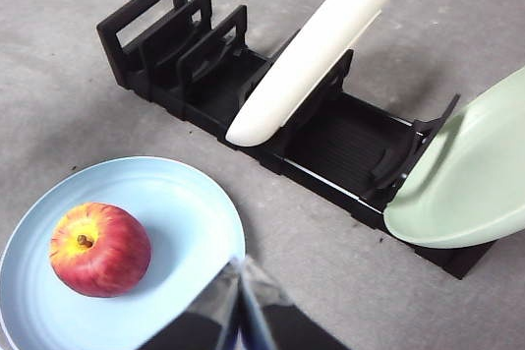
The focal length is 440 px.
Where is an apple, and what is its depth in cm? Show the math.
Position in the image: (100, 249)
Opposite edges: (61, 218), (138, 283)
Apparent size = sqrt((138 - 61)^2 + (283 - 218)^2) = 101 px
Actual size ≈ 7.5 cm
Distance from the camera = focal length * actual size / apparent size = 440 * 7.5 / 101 = 32.7 cm
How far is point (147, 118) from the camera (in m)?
0.476
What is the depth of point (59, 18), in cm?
57.8
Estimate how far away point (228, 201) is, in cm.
38.7
